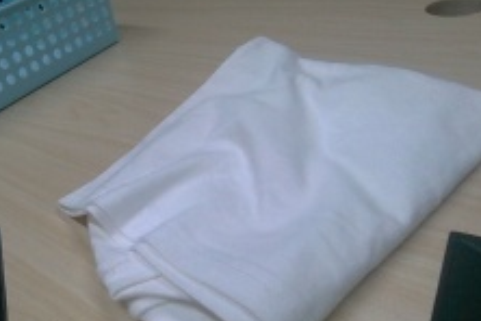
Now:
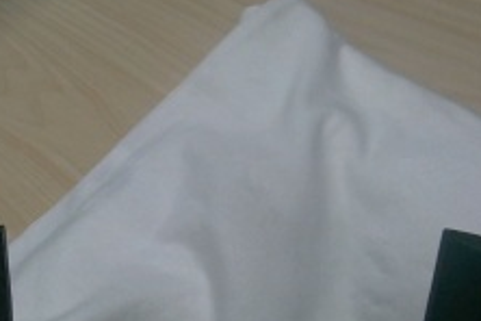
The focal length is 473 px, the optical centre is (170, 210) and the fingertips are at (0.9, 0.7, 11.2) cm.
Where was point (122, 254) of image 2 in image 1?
[185, 150]
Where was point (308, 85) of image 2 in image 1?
[282, 69]
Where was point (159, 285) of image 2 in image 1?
[211, 154]
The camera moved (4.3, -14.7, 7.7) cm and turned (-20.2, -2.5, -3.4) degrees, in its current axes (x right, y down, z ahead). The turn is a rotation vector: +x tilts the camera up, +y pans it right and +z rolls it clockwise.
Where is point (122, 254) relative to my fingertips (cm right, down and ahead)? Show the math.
Same point in image 1: (185, 150)
Lens distortion: small
With the camera's turn undone = (185, 150) rotated by (20.2, 2.5, 3.4) degrees = (218, -34)
Shift in y = -34 − 254 = -288 px
Pixels from centre = -34 − 210 = -244 px
Depth = (focal length × move down − pixels from centre × move ahead) ÷ shift = (473 × (-14.7) − (-244) × 7.7) ÷ (-288) = (-6953.1 − (-1878.8)) ÷ (-288) = -5074.3 ÷ (-288) = 17.6 cm
Right of the camera = (x − centre x) × depth ÷ focal length = (122 − 170) × 17.6 ÷ 473 = -1.8 cm
Down from the camera = (y − centre y) × depth ÷ focal length = (254 − 210) × 17.6 ÷ 473 = 1.6 cm
From the fingertips = (right, down, depth) − fingertips = (-1.8, 1.6, 17.6) − (0.9, 0.7, 11.2) = (-2.7, 0.9, 6.4) cm
Between the fingers? no
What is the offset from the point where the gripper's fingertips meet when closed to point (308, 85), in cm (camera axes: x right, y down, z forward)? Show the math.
Same point in image 1: (282, 69)
Lens distortion: small
With the camera's turn undone = (282, 69) rotated by (20.2, 2.5, 3.4) degrees = (344, -138)
Shift in y = -138 − 85 = -223 px
Pixels from centre = -138 − 210 = -348 px
Depth = (focal length × move down − pixels from centre × move ahead) ÷ shift = (473 × (-14.7) − (-348) × 7.7) ÷ (-223) = (-6953.1 − (-2679.6)) ÷ (-223) = -4273.5 ÷ (-223) = 19.2 cm
Right of the camera = (x − centre x) × depth ÷ focal length = (308 − 170) × 19.2 ÷ 473 = 5.6 cm
Down from the camera = (y − centre y) × depth ÷ focal length = (85 − 210) × 19.2 ÷ 473 = -5.1 cm
From the fingertips = (right, down, depth) − fingertips = (5.6, -5.1, 19.2) − (0.9, 0.7, 11.2) = (4.7, -5.8, 8.0) cm
Between the fingers? no
